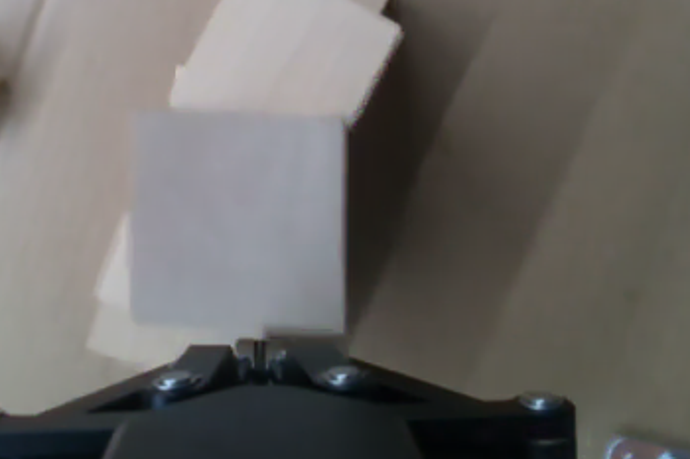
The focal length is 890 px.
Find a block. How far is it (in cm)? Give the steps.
Position in the image: (237, 205)
Edge pixels: (133, 224), (344, 224)
Apparent size = 344 − 133 = 211 px
Actual size ≈ 5.9 cm
Depth = focal length × actual size / apparent size = 890 × 5.9 / 211 = 24.9 cm
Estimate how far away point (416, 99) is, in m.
0.42
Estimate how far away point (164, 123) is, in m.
0.25
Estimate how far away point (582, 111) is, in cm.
41.7
